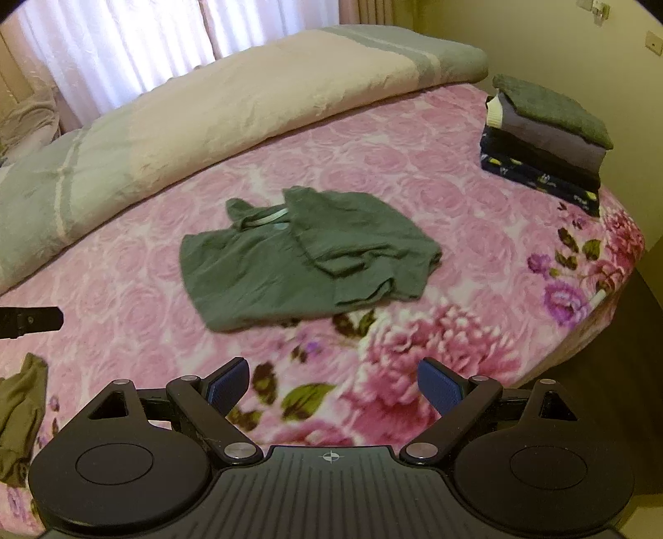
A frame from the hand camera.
What distance separates pixel x=265, y=32 from the camera? Report lengths in inches. Answer: 45.0 inches
What distance separates the green shirt at x=303, y=257 from the camera? Report lengths in inches. Answer: 20.6 inches
What distance separates pixel x=320, y=335 from the camera? Report lengths in inches. Answer: 17.8 inches
What distance separates pixel x=369, y=108 from the camera? Report lengths in inches. Answer: 31.7 inches
What distance separates pixel x=267, y=95 from the camera? Report lengths in inches. Answer: 27.9 inches
What distance separates pixel x=101, y=195 from the camera? Report lengths in inches. Answer: 24.1 inches
I'd like the distance from the camera to pixel x=163, y=60. Report lengths in inches. Answer: 41.2 inches
What depth would a depth sensor at the camera report for pixel x=260, y=299? Report lengths in inches. Answer: 19.3 inches
